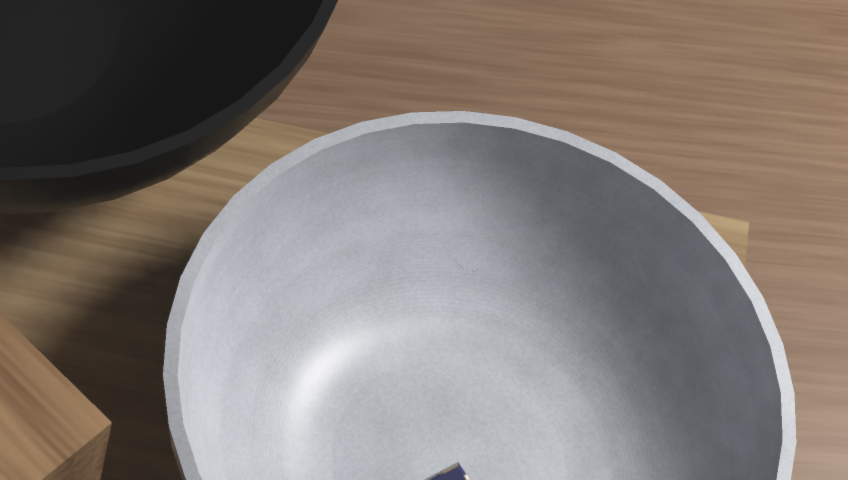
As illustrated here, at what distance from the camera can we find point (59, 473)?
588 mm

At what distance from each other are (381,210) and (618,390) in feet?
0.219

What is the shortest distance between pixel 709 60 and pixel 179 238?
5.62 inches

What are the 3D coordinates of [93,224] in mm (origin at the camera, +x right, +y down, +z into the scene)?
(-75, -4, 679)

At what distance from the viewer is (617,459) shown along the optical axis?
2.187 feet

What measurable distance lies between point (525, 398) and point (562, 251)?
0.034m

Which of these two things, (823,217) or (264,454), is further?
(823,217)

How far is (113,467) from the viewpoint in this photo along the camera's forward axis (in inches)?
25.57

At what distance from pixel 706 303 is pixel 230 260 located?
106 mm

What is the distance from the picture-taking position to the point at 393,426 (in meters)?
0.662

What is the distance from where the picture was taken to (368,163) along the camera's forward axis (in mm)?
661

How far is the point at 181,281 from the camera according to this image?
62.6 centimetres

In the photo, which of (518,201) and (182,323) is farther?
(518,201)

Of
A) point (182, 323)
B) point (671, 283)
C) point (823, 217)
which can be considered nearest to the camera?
point (182, 323)

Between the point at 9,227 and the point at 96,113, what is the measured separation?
34 mm

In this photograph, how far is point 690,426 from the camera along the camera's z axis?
26.03 inches

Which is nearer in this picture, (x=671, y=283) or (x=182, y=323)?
(x=182, y=323)

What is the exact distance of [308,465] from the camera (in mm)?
653

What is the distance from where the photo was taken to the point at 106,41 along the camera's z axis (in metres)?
0.699

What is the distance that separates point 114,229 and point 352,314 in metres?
0.058

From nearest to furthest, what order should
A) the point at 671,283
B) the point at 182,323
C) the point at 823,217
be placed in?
the point at 182,323 < the point at 671,283 < the point at 823,217

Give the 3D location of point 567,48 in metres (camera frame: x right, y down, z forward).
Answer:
(0.035, -0.046, 0.727)

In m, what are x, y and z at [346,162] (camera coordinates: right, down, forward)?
(-0.017, -0.017, 0.657)
